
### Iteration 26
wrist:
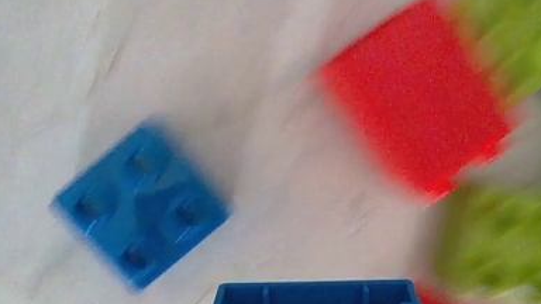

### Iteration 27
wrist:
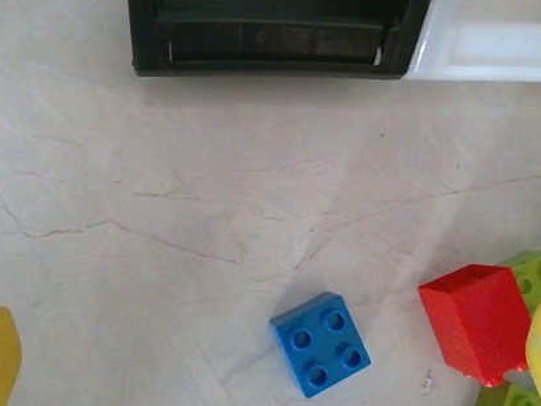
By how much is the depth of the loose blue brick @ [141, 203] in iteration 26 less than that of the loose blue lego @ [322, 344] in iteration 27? 3.0 inches.
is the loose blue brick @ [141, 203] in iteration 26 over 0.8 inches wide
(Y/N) Y.
